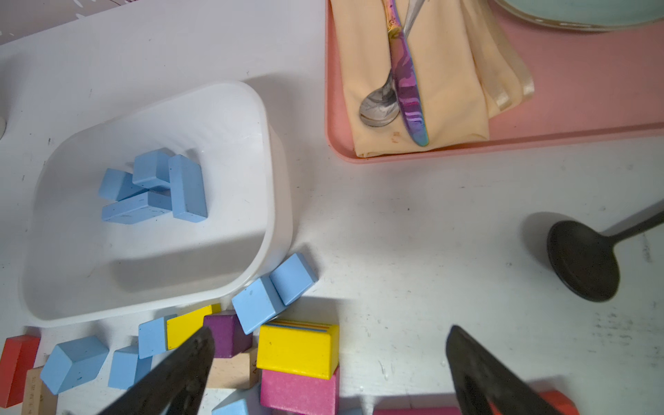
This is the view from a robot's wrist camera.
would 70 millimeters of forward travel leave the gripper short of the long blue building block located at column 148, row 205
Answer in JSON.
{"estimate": true}
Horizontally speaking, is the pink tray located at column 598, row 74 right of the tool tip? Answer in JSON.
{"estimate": true}
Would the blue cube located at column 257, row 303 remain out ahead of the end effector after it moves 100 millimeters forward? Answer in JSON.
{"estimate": false}
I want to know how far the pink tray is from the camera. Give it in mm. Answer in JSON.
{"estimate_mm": 185}
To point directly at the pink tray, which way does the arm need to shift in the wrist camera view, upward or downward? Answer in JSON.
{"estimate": "up"}
